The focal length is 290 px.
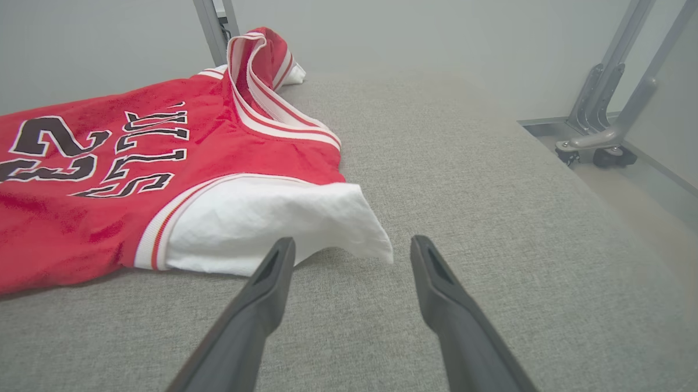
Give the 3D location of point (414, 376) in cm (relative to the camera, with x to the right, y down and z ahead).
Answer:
(3.0, 8.4, 13.2)

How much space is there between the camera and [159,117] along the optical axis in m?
0.27

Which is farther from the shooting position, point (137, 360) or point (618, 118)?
point (618, 118)

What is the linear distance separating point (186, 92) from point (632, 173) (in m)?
1.09

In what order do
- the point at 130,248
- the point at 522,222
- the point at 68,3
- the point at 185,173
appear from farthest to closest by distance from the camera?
the point at 68,3 → the point at 185,173 → the point at 522,222 → the point at 130,248

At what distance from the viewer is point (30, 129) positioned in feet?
0.80

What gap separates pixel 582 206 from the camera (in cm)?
20.4

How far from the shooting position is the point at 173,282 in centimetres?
16.2

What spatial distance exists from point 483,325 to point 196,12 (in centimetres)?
74.6

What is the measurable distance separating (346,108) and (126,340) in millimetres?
263

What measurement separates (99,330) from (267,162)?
0.455ft

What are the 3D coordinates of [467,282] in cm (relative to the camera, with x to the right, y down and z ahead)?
(6.7, 4.9, 16.4)

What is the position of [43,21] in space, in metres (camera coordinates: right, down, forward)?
(-0.615, -0.354, 0.536)

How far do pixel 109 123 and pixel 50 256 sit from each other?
0.556 ft

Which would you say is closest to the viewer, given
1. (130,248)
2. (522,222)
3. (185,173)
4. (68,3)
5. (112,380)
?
(112,380)

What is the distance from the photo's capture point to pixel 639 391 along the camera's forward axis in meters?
0.13

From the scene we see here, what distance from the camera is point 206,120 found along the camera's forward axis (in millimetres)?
276

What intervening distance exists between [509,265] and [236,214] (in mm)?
158

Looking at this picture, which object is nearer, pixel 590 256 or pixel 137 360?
pixel 137 360

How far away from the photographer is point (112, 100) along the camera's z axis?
0.931ft

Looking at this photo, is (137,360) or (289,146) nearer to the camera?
(137,360)

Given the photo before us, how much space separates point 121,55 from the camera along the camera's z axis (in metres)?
0.60

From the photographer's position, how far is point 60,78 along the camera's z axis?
608 millimetres
